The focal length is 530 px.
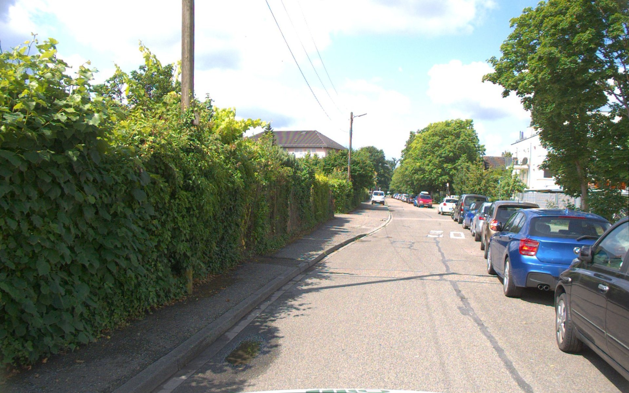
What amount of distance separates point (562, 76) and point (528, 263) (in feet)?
59.8

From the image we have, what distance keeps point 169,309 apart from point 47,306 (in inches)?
86.2

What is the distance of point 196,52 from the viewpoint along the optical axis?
724 cm

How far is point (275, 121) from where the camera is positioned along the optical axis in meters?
9.20

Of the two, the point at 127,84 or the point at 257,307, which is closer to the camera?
the point at 257,307

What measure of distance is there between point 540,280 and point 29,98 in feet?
23.7

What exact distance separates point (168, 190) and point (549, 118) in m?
25.9

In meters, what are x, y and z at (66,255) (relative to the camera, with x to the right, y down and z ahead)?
(-2.19, 0.51, 4.58)

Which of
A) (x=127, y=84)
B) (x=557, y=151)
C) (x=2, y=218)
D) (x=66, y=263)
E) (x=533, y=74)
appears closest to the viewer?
(x=2, y=218)

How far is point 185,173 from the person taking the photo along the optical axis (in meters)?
6.69

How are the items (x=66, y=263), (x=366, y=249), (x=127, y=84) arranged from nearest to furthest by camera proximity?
(x=66, y=263) < (x=127, y=84) < (x=366, y=249)

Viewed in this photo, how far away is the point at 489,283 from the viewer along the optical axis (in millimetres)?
9915

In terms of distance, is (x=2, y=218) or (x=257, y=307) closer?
(x=2, y=218)

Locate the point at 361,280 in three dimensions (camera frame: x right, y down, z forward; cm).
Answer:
(78, 155, 982)

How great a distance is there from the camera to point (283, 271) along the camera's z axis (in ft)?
32.4

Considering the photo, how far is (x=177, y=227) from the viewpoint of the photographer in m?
6.53

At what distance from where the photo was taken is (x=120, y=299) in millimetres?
5681

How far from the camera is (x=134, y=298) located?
18.7 ft

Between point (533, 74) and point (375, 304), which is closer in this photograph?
point (375, 304)

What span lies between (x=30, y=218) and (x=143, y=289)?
6.29 ft

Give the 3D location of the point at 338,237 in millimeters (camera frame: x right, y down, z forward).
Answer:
(658, 1438, 18096)

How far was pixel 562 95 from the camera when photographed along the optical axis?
23596mm

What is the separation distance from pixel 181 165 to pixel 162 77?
2694mm
